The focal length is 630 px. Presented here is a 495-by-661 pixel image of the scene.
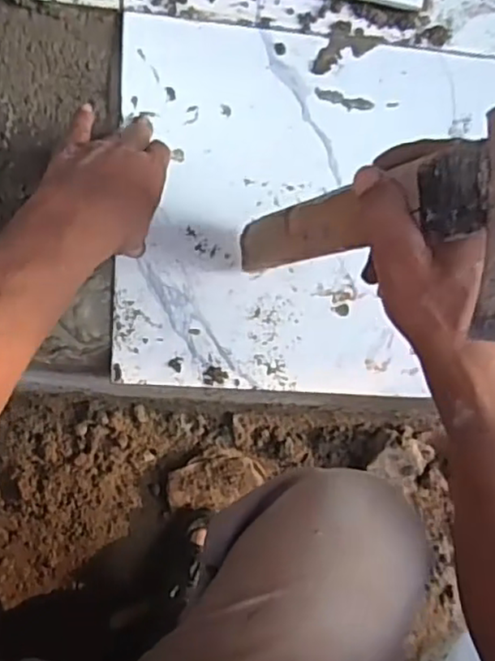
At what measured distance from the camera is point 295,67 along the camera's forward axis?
0.57m

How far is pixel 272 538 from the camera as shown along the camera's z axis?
38.3cm

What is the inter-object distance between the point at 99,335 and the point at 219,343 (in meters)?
0.10

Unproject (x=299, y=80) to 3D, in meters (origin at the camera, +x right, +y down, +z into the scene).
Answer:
(0.039, -0.201, 0.569)

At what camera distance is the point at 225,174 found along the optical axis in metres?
0.54

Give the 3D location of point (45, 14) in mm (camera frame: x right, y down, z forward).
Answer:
(-165, -246, 530)

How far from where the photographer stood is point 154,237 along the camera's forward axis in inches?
20.18

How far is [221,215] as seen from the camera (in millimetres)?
530

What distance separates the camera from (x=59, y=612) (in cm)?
67.1

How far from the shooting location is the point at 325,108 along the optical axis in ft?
1.87

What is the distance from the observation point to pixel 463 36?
0.61 metres

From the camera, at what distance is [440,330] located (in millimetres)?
343

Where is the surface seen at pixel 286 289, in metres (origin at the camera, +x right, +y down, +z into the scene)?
(0.028, -0.028, 0.532)
